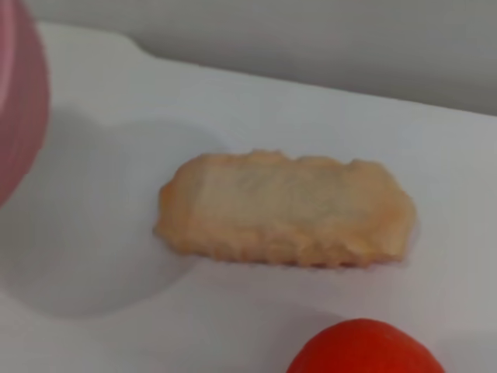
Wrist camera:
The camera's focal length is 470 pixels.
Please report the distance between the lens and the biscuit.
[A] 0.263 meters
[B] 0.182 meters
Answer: A
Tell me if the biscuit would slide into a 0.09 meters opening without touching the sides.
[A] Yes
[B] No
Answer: A
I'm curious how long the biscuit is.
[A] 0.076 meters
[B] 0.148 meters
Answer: B
